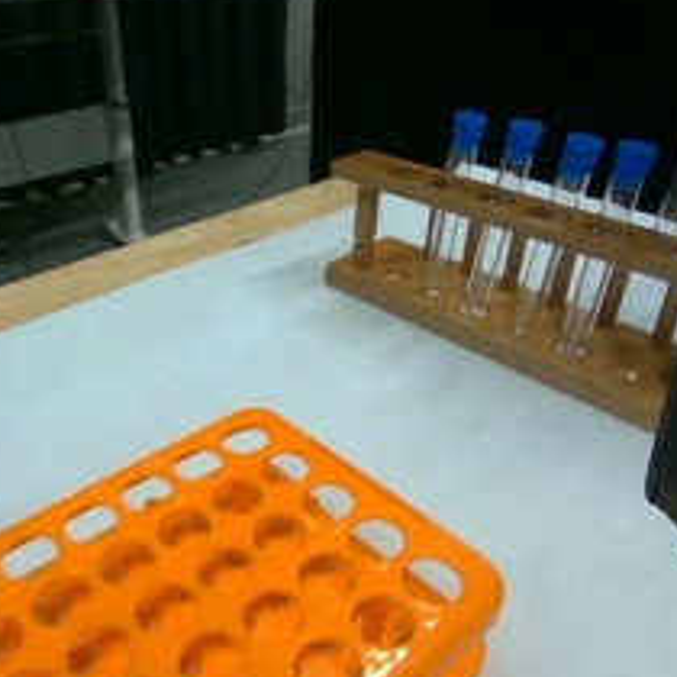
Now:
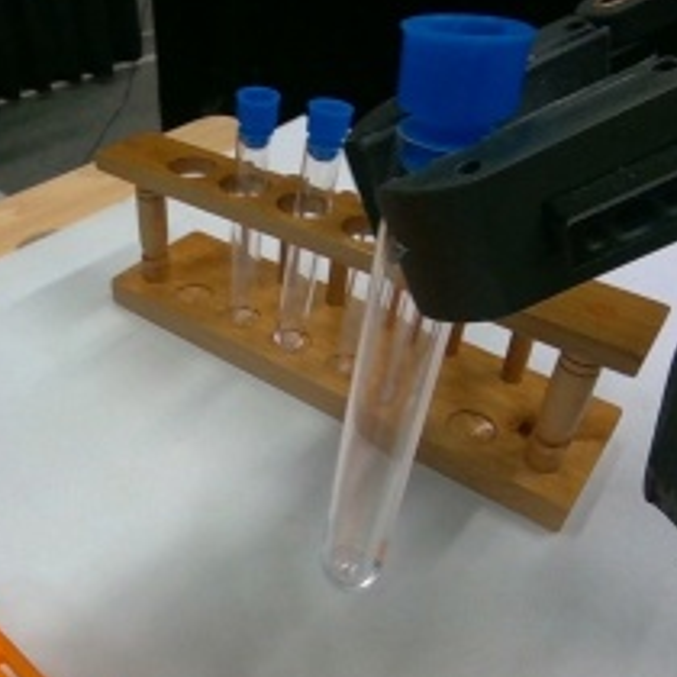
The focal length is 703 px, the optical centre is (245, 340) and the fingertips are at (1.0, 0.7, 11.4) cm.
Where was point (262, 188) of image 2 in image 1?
[463, 189]
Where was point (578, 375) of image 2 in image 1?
out of view
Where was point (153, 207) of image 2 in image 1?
[369, 207]
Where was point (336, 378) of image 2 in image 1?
[512, 337]
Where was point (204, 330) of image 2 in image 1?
[403, 301]
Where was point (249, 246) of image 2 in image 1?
[442, 244]
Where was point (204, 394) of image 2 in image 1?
[402, 347]
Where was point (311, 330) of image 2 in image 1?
[490, 305]
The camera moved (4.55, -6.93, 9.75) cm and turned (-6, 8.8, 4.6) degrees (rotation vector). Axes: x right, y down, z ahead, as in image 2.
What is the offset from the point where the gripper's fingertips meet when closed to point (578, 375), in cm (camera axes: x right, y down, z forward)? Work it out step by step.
Same point in image 1: out of view, so can't triangulate
Depth ~ 23.6 cm
Right of the camera = (x - centre x) * depth / focal length = (578 - 245) * 23.6 / 703 = 11.2 cm
Down from the camera = (y - centre y) * depth / focal length = (375 - 340) * 23.6 / 703 = 1.2 cm
Offset = (right, down, depth) - fingertips = (11.2, 1.2, 23.6) - (1.0, 0.7, 11.4) = (10.2, 0.5, 12.2) cm
Between the fingers? no
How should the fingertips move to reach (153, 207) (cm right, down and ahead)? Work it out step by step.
Same point in image 1: (369, 207)
Lens distortion: small
Corrected for the turn = (369, 207) rotated by (6, -8.8, -4.6) degrees = (247, 126)
Shift in x = 247 - 153 = 94 px
Pixels from centre = 247 - 245 = 2 px
Depth = (focal length * move right - pixels from centre * move ahead) / shift = (703 * 4.55 - 2 * 9.75) / 94 = (3198.65 - 19.5) / 94 = 3179.15 / 94 = 33.8 cm
Right of the camera = (x - centre x) * depth / focal length = (153 - 245) * 33.8 / 703 = -4.4 cm
Down from the camera = (y - centre y) * depth / focal length = (207 - 340) * 33.8 / 703 = -6.4 cm
Offset = (right, down, depth) - fingertips = (-4.4, -6.4, 33.8) - (1.0, 0.7, 11.4) = (-5.4, -7.1, 22.4) cm
Between the fingers? no
